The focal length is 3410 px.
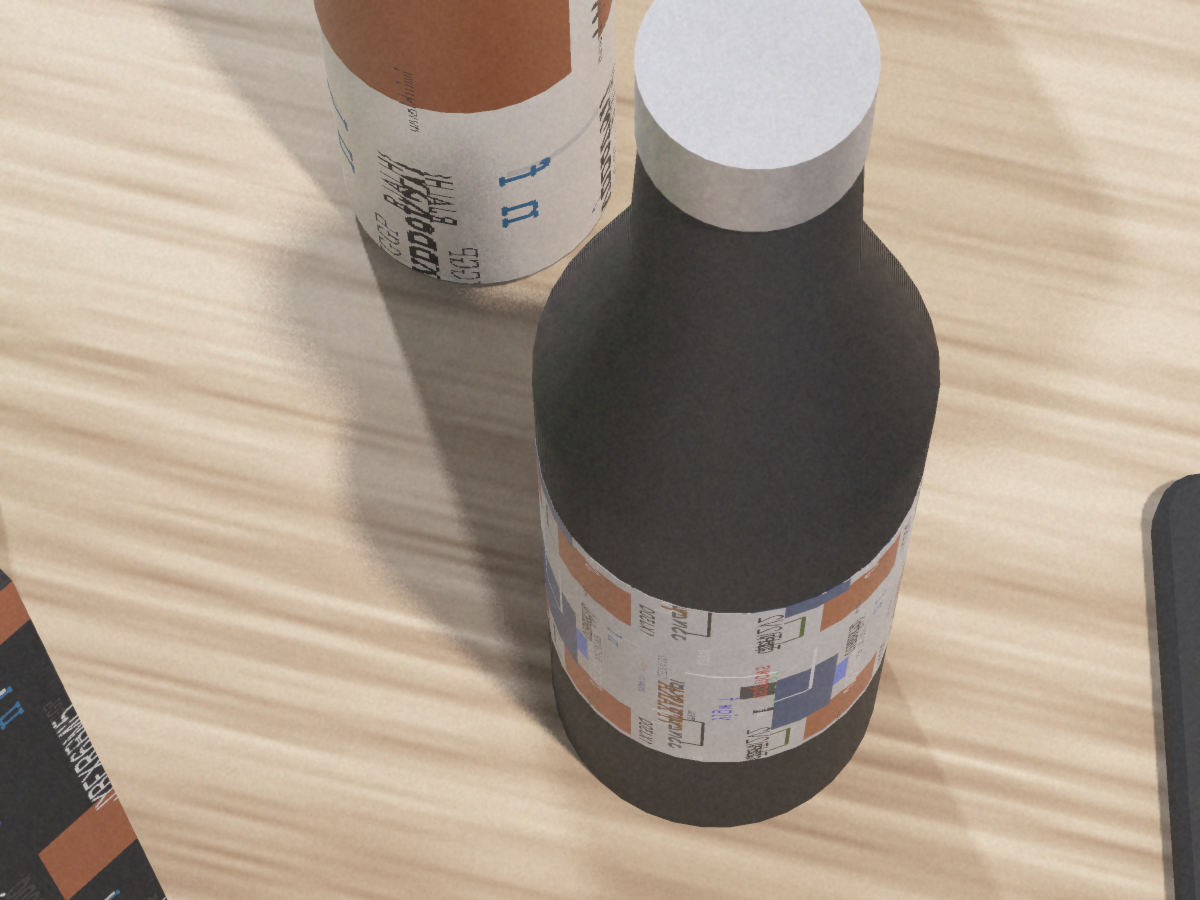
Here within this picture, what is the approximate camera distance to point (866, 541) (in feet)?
1.65

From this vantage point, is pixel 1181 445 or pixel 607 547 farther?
pixel 1181 445

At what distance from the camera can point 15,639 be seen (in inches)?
17.27

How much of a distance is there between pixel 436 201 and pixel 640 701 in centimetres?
11.3

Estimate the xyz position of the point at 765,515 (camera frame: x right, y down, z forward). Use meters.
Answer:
(0.023, 0.009, 0.482)

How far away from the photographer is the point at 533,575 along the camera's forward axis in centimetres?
63.5

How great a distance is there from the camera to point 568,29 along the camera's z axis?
57.7cm

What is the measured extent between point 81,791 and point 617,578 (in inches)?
3.36

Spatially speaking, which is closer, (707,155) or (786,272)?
(707,155)

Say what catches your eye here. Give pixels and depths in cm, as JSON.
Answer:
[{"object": "bottle", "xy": [732, 423], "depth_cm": 46.7}]

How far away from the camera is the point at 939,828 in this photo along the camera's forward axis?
61.6 cm

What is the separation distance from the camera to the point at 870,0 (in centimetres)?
68.1

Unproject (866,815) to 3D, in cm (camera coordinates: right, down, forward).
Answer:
(4.8, 6.6, 61.7)

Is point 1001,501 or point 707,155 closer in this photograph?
point 707,155

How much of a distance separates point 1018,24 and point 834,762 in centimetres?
16.3

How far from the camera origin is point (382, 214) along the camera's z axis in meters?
0.64

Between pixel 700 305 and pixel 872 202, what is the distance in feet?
0.73

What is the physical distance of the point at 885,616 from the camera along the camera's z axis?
55.6 cm
